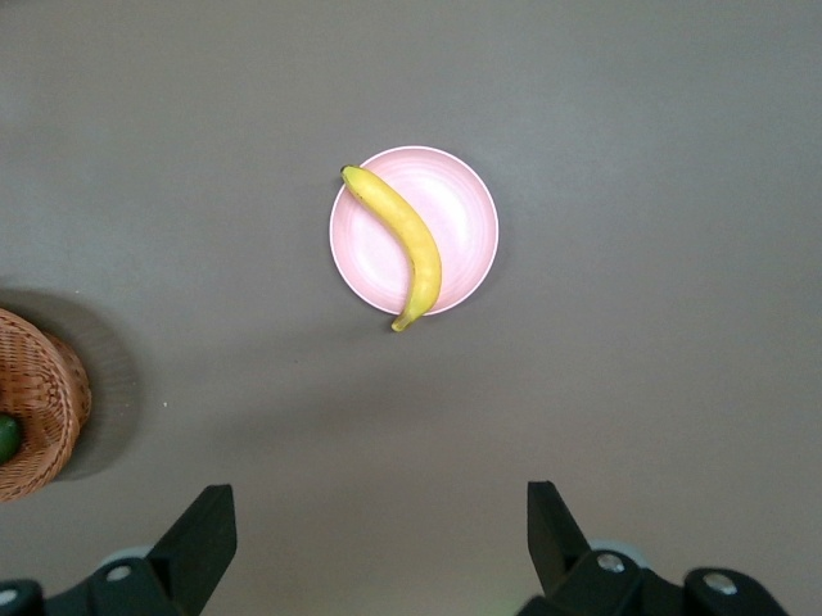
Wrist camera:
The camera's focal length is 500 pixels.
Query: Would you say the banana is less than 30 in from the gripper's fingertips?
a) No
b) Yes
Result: b) Yes
